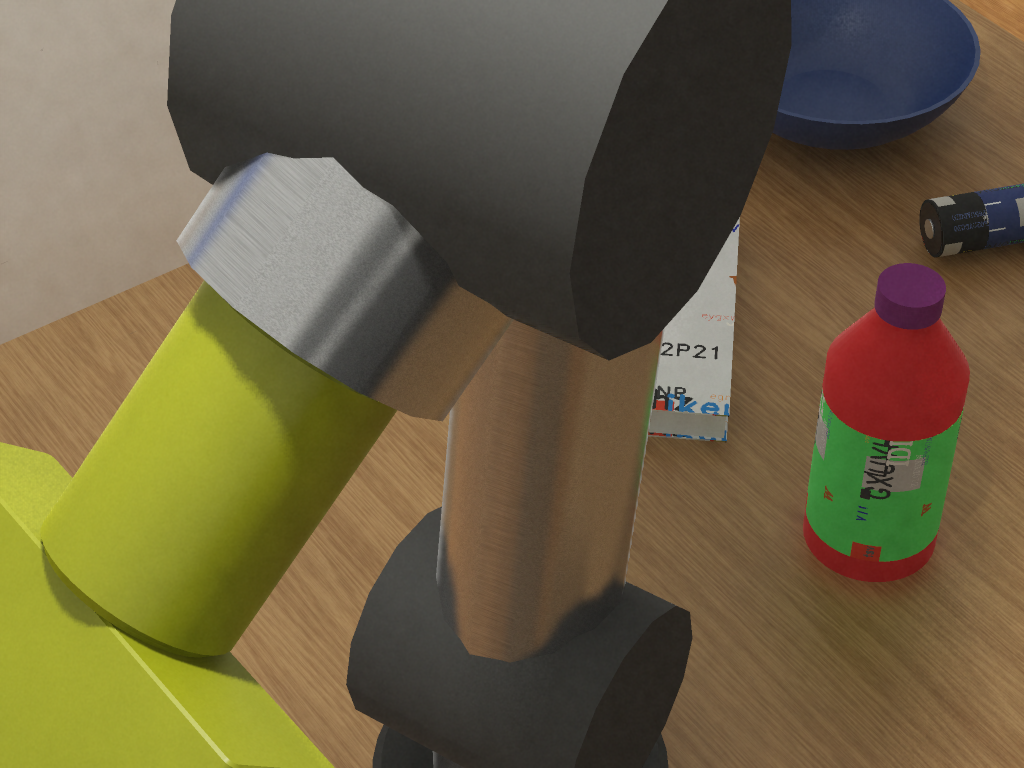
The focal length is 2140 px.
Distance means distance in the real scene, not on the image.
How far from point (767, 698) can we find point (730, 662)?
0.086ft

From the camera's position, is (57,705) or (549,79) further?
(57,705)

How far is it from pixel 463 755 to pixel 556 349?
198 mm

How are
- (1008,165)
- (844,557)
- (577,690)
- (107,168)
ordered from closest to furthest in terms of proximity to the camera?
1. (577,690)
2. (844,557)
3. (1008,165)
4. (107,168)

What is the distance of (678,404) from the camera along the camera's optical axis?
1.09 metres

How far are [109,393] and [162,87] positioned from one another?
30.9cm

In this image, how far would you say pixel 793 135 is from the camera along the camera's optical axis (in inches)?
48.97

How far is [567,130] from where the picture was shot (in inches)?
16.64

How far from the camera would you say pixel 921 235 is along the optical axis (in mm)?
1217

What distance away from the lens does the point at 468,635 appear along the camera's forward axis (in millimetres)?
822

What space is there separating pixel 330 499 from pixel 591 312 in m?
0.08

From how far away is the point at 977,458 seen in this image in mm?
1094

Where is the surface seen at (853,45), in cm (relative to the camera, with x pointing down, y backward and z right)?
(-21.2, -133.9, 21.4)

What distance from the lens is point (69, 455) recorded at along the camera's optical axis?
1.09 meters

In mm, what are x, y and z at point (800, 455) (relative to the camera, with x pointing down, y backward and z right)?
(37, -1095, 148)

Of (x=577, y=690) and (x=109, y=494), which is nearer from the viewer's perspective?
(x=109, y=494)

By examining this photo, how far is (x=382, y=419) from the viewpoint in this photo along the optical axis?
0.49 meters
